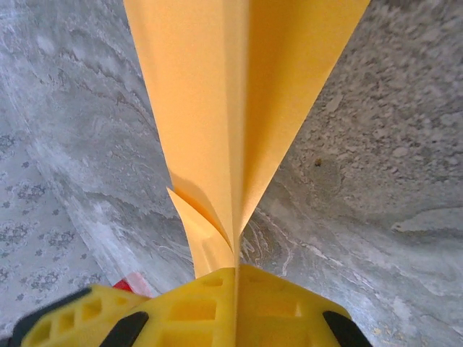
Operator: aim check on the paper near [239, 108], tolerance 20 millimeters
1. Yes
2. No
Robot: 2
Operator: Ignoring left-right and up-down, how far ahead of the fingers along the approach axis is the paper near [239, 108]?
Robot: 23 millimeters
